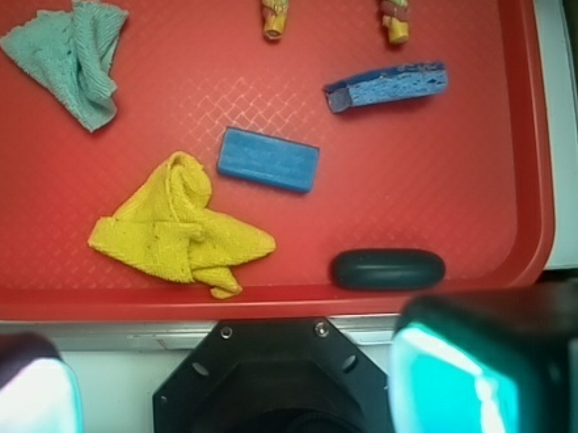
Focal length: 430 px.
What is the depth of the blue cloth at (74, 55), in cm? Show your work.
Physical size ≈ 7.0 cm
Endpoints: (45, 88), (119, 8)
Size in pixels = √((119 - 45)² + (88 - 8)²) = 109 px
Distance = focal length × physical size / size in pixels = 430 × 7.0 / 109 = 27.6 cm
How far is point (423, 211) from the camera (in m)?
0.285
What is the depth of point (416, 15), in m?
0.293
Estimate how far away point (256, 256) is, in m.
0.271
